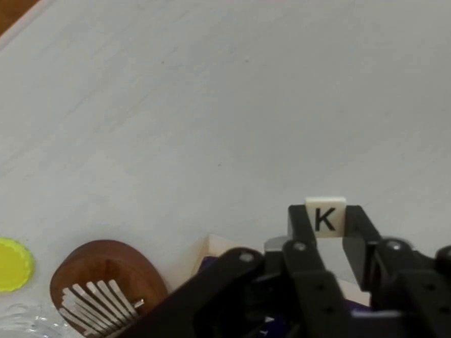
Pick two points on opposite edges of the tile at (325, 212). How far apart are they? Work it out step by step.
Real size ≈ 1.9 cm
Endpoints: (325, 197), (325, 237)
Apparent size = 237 − 197 = 40 px
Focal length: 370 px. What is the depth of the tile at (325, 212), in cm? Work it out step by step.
Depth = focal length × real size / apparent size = 370 × 1.9 / 40 = 17.6 cm
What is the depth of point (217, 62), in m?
0.175
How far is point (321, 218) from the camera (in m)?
0.174
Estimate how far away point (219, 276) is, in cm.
11.0
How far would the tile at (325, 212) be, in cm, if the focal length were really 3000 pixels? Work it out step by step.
Depth = focal length × real size / apparent size = 3000 × 1.9 / 40 = 142.5 cm
